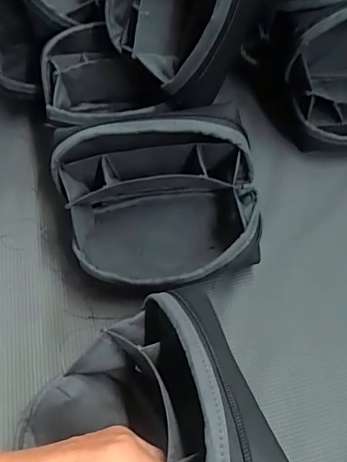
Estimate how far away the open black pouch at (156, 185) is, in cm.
39.0
